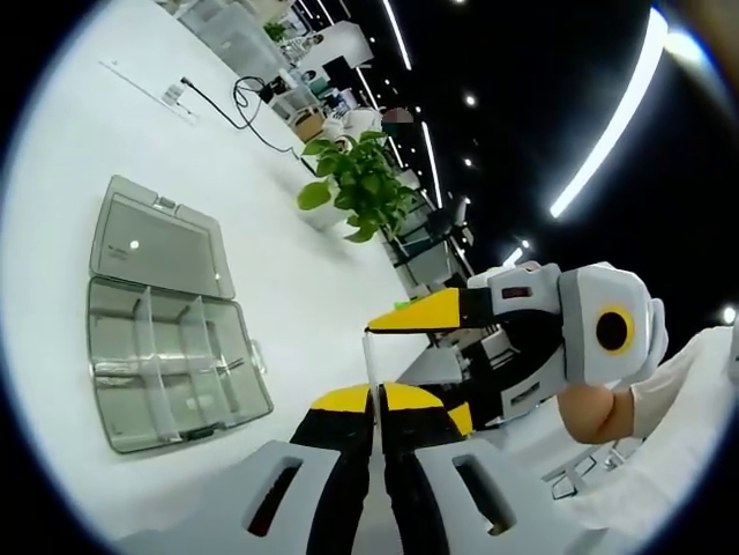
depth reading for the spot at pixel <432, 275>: 5861 mm
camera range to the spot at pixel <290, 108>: 2272 mm
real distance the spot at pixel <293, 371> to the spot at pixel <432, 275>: 5752 mm
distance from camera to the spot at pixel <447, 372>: 1079 mm
